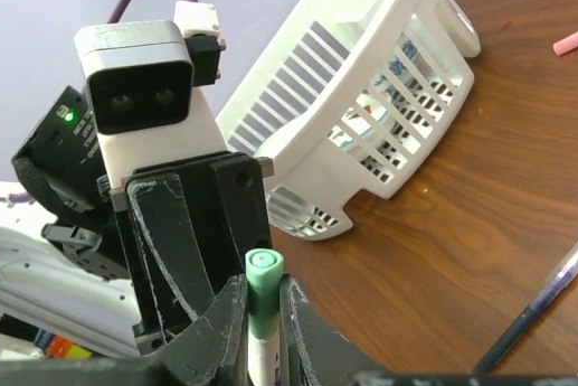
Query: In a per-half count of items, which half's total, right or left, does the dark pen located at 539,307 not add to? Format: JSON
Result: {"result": "left"}
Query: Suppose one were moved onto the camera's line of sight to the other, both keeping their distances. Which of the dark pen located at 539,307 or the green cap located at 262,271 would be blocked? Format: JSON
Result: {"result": "the dark pen"}
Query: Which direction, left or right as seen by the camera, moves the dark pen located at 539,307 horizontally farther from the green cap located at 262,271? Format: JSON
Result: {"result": "right"}
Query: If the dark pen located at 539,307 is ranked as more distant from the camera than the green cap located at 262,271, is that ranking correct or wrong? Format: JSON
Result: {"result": "correct"}
